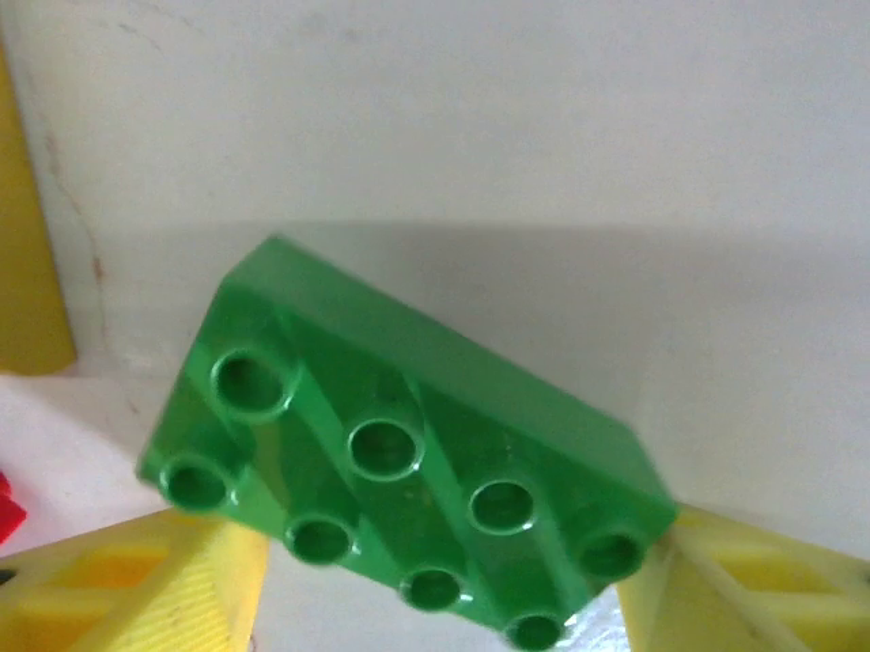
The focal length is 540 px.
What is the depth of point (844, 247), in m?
0.073
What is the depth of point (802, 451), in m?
0.087
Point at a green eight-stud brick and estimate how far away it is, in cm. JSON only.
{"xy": [408, 462], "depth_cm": 6.3}
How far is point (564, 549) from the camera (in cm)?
7.3
